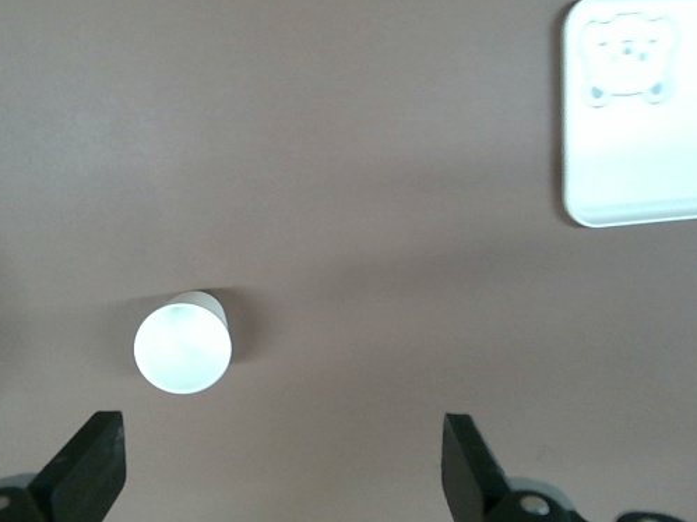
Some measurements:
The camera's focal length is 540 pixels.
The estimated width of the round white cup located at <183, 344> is 80 mm.
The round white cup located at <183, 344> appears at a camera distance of 443 mm.
